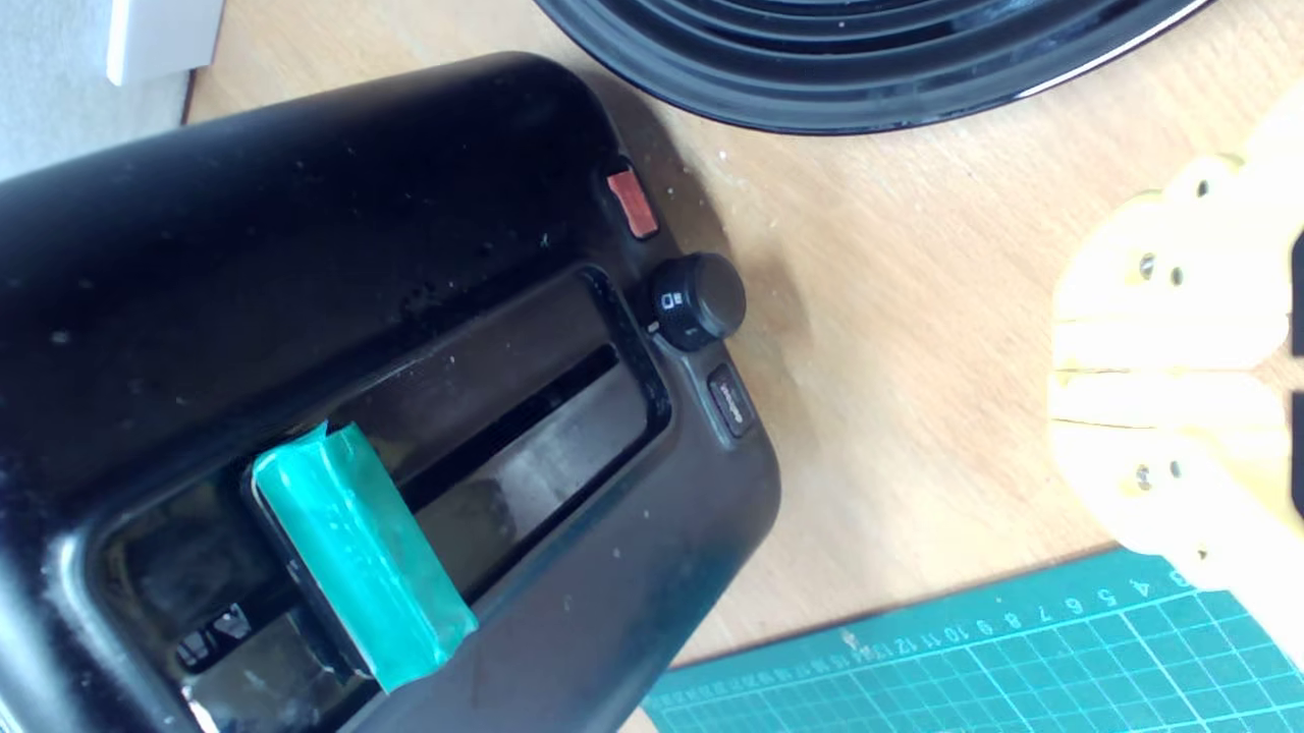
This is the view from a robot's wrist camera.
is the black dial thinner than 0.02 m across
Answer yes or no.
no
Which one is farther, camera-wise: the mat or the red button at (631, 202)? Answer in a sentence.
Comparing the red button at (631, 202) and the mat, the more distant object is the mat.
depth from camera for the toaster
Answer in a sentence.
The toaster sits 0.203 m from the camera.
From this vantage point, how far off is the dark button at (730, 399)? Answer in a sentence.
Looking through the camera, the dark button at (730, 399) is about 0.323 m away.
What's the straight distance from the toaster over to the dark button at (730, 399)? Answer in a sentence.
The direct distance between the toaster and the dark button at (730, 399) works out to 0.192 m.
